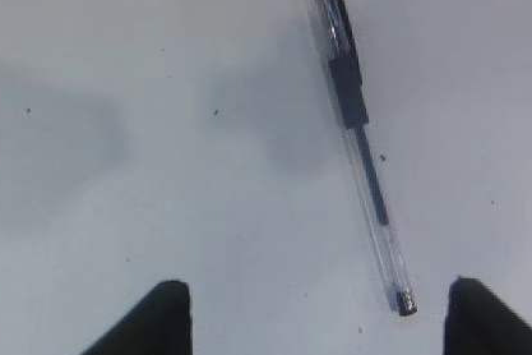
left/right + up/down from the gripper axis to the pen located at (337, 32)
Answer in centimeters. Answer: Shift 0.9 centimeters to the right and 2.8 centimeters up.
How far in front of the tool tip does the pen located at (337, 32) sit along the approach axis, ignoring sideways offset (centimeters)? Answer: 16.4 centimeters in the pointing direction.
